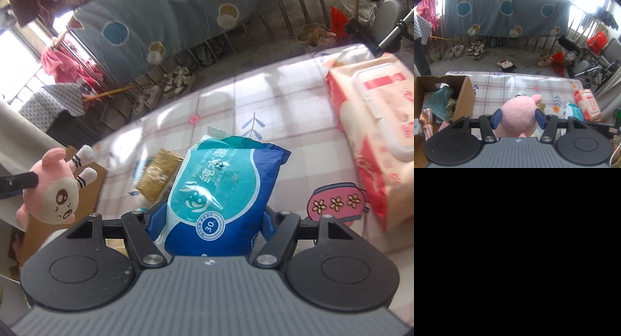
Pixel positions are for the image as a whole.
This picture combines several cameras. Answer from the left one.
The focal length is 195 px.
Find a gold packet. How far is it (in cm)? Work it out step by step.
Pixel: (158, 178)
Opposite edges: (143, 196), (172, 152)
Size in pixels = √((172 − 143)² + (196 − 152)²) = 53 px
Real size ≈ 7.0 cm
Depth = focal length × real size / size in pixels = 195 × 7.0 / 53 = 25.8 cm
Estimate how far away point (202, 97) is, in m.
0.374
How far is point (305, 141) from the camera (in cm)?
21.7
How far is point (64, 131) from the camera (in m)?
1.025
